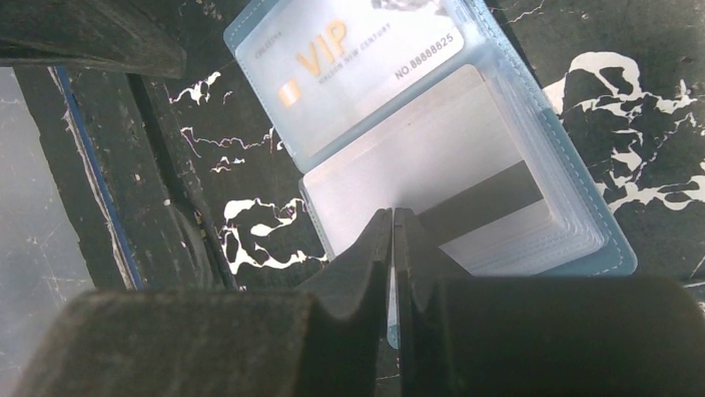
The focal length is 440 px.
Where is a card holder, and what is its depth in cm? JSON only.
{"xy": [402, 96], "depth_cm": 15.0}
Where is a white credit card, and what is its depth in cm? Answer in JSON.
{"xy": [358, 35], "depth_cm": 15.6}
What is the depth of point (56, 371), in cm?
3.0
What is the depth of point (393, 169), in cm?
15.2
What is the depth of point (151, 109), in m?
0.251
